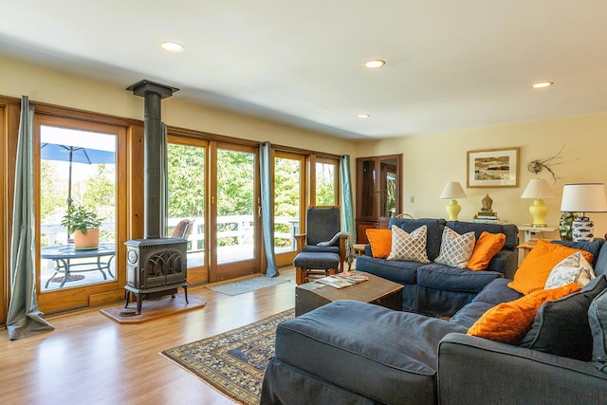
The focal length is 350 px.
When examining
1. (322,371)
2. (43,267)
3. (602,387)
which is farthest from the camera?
(43,267)

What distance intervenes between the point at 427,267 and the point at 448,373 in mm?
2250

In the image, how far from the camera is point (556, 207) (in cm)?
486

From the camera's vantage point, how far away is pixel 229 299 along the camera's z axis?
392 centimetres

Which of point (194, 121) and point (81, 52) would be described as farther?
point (194, 121)

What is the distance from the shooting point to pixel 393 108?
4.43 meters

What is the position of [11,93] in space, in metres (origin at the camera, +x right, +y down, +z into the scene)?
(-2.56, -0.96, 3.03)

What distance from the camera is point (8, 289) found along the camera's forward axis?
3068 mm

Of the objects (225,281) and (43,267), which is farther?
(225,281)

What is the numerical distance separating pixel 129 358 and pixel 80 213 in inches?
70.3

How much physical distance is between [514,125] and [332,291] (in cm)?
426

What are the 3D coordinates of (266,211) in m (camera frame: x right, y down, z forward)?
(-0.55, 0.13, 5.16)

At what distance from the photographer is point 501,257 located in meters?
3.34

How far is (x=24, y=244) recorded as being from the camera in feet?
9.87

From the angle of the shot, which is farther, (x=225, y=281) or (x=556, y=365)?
(x=225, y=281)

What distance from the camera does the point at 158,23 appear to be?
2316mm

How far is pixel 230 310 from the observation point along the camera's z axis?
139 inches

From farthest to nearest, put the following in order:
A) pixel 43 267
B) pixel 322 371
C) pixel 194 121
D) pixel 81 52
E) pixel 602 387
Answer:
1. pixel 194 121
2. pixel 43 267
3. pixel 81 52
4. pixel 322 371
5. pixel 602 387

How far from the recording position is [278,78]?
11.1 ft

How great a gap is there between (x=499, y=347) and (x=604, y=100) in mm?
4219

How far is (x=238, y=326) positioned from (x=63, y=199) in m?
2.17

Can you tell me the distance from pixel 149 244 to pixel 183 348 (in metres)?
1.20

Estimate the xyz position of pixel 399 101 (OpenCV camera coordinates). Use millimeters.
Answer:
(1141, -1203, 4090)
